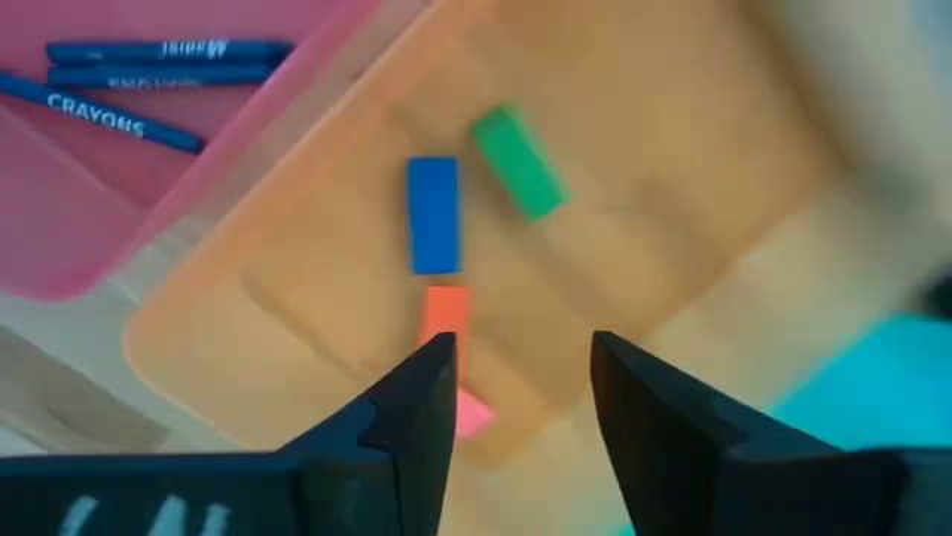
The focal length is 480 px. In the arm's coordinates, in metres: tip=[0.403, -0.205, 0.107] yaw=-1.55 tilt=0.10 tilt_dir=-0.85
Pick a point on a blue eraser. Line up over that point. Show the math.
Blue eraser: at (435, 207)
Where the gripper would land: (490, 239)
Error right in the picture ≈ -0.024 m
Error up in the picture ≈ 0.016 m
Picture right, in the arm's axes = (cos(yaw), sin(yaw)) = (cos(-1.55), sin(-1.55)) = (0.021, -1.000)
Picture up, in the arm's axes = (-sin(yaw), cos(yaw)) = (1.000, 0.021)
Move = error right · picture right + error up · picture up = -0.024 · (0.021, -1.000) + 0.016 · (1.000, 0.021) = (0.015, 0.024) m
New position = tip + move = (0.403, -0.205) + (0.015, 0.024) = (0.418, -0.181) m
Length of the move = √(0.015² + 0.024²) = 0.028 m
Lined up already (within 0.02 m)? 0.028 ≥ 0.02, so no
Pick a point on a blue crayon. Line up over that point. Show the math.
Blue crayon: at (194, 51)
Where the gripper would land: (490, 239)
Error right in the picture ≈ -0.108 m
Error up in the picture ≈ 0.074 m
Picture right, in the arm's axes = (cos(yaw), sin(yaw)) = (cos(-1.55), sin(-1.55)) = (0.021, -1.000)
Picture up, in the arm's axes = (-sin(yaw), cos(yaw)) = (1.000, 0.021)
Move = error right · picture right + error up · picture up = -0.108 · (0.021, -1.000) + 0.074 · (1.000, 0.021) = (0.072, 0.110) m
New position = tip + move = (0.403, -0.205) + (0.072, 0.110) = (0.475, -0.095) m
Length of the move = √(0.072² + 0.110²) = 0.131 m
Lined up already (within 0.02 m)? 0.131 ≥ 0.02, so no
